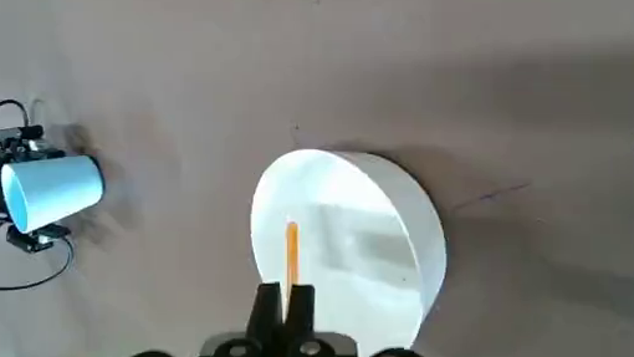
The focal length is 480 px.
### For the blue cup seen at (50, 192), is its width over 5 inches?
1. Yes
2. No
2

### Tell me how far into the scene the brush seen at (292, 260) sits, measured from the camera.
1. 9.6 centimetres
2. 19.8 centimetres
2

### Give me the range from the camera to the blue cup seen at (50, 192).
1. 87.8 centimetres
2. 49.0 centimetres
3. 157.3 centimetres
2

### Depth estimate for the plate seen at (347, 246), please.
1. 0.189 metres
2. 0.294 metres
2

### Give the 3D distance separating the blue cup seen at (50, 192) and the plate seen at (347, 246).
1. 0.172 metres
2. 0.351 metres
2

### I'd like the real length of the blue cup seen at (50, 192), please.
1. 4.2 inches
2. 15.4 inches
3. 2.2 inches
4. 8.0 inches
1

